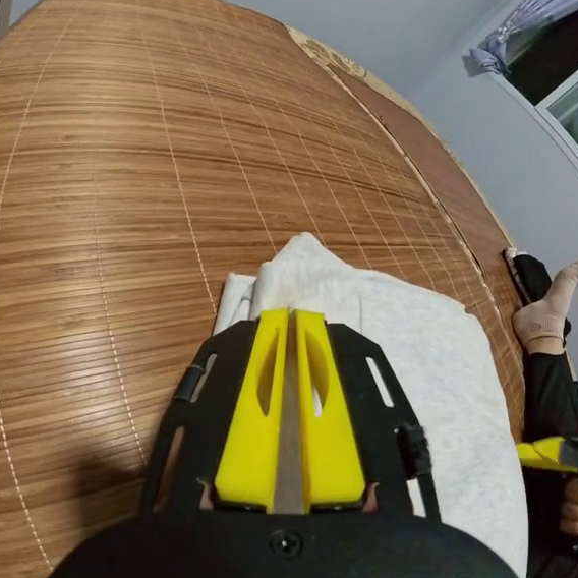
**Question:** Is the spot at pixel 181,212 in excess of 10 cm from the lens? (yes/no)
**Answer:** yes

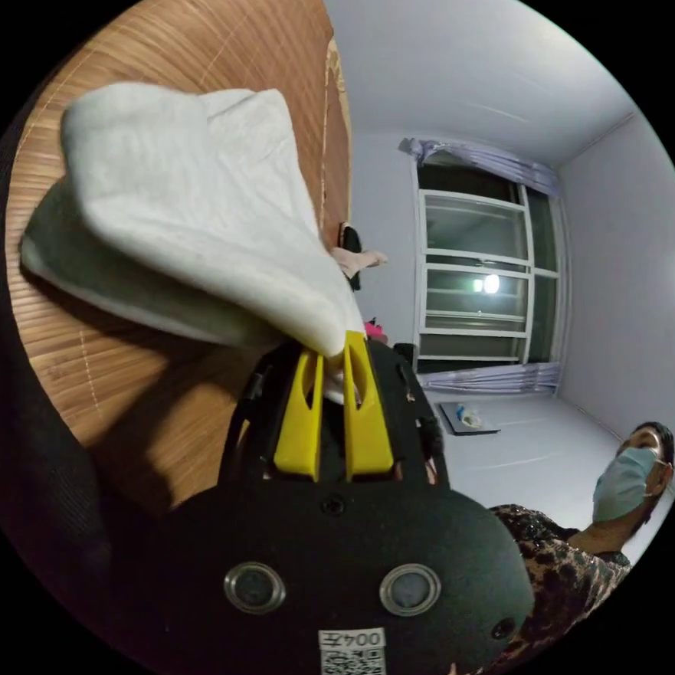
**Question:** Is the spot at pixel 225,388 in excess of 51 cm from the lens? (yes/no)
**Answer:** no

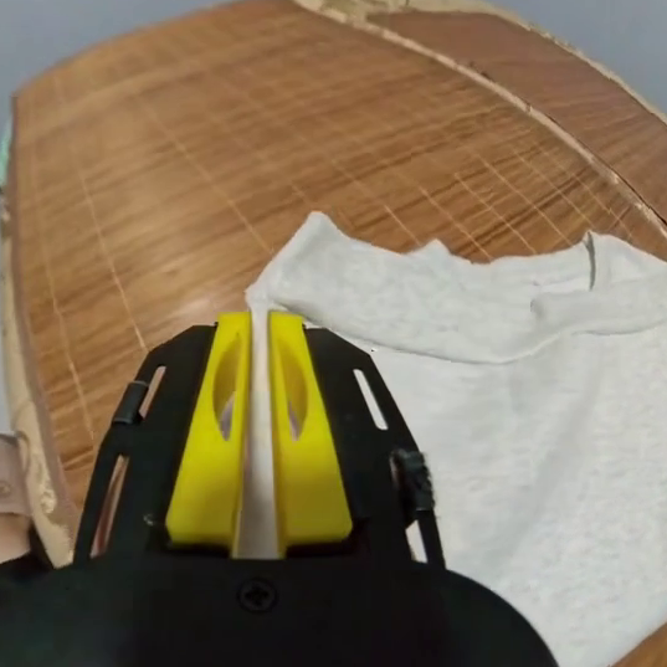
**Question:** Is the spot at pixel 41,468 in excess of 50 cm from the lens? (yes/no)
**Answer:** no

